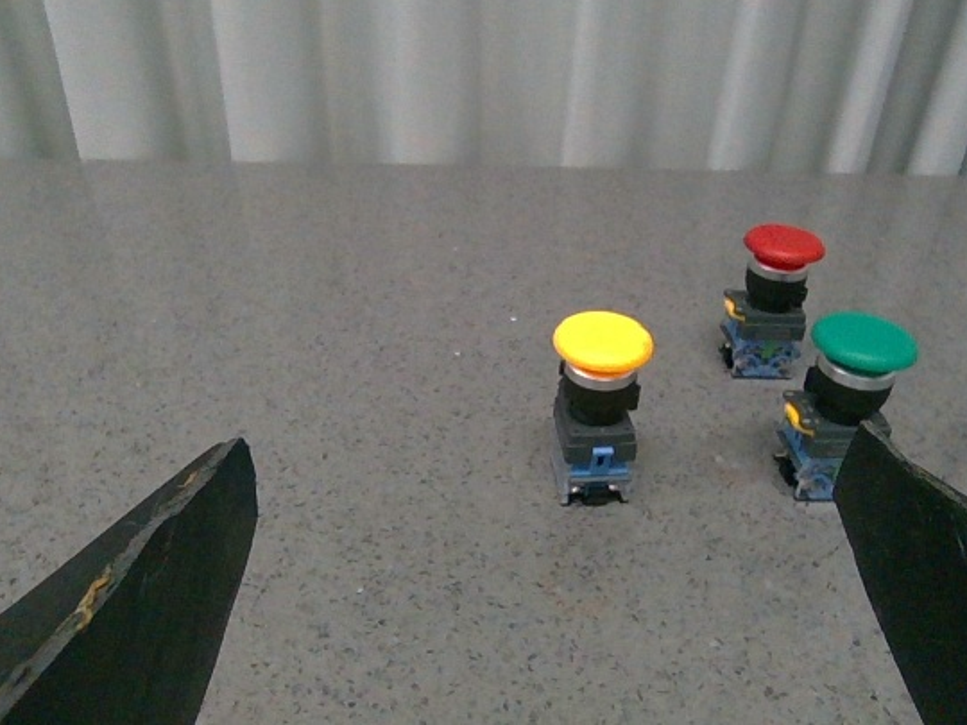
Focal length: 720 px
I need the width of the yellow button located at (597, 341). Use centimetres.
3.7 centimetres
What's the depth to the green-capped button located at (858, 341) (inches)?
10.7 inches
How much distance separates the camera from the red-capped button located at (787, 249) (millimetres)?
348 millimetres
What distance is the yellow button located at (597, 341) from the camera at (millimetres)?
274 millimetres
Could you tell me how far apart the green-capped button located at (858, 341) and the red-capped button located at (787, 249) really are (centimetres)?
8.8 centimetres
